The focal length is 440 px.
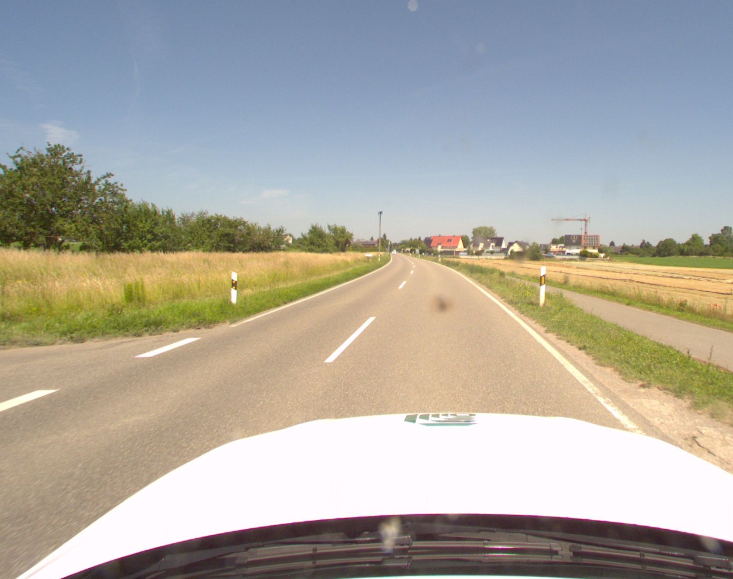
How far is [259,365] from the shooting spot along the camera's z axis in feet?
21.7

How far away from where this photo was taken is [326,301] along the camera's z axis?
14391mm

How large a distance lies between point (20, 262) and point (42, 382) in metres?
20.6

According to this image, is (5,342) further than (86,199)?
No

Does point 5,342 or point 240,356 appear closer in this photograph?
point 240,356

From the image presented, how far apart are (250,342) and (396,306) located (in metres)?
5.02

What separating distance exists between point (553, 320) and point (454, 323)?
2.03 meters

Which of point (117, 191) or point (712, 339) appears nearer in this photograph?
point (712, 339)

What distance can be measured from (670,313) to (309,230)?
62.0m

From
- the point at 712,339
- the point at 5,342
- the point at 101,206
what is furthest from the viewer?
the point at 101,206

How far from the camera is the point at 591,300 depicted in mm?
15951

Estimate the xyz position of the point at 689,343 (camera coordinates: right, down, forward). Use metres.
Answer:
(6.01, 1.01, 7.44)

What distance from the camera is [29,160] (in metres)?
31.5

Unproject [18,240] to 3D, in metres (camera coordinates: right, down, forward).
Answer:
(-22.34, -3.40, 32.67)

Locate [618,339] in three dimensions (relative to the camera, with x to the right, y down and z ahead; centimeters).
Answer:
(419, 83, 681)

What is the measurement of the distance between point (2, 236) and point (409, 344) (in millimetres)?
33870

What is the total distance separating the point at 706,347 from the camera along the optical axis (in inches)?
274

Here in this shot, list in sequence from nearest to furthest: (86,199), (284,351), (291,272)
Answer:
1. (284,351)
2. (291,272)
3. (86,199)

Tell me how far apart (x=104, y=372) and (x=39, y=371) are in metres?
1.01

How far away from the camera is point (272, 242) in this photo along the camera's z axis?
58549mm

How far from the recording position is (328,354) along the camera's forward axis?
273 inches

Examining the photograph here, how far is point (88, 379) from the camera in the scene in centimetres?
630

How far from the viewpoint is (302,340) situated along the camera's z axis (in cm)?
811
